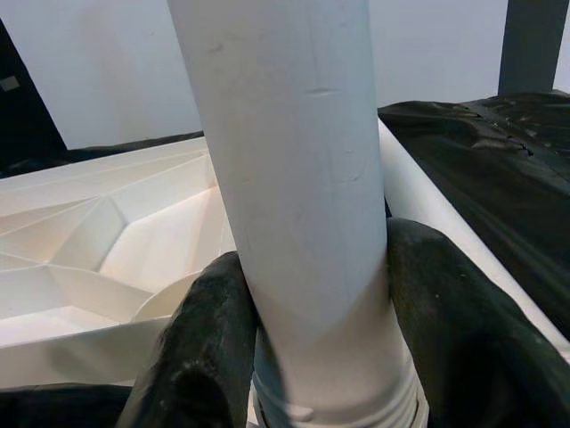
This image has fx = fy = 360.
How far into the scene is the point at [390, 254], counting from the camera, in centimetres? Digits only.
8.1
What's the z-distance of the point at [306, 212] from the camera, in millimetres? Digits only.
67
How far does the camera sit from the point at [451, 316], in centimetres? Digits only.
6.1
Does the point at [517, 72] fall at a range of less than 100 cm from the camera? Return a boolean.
True
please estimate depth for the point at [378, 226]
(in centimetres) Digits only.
7.5
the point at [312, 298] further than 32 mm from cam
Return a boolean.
True
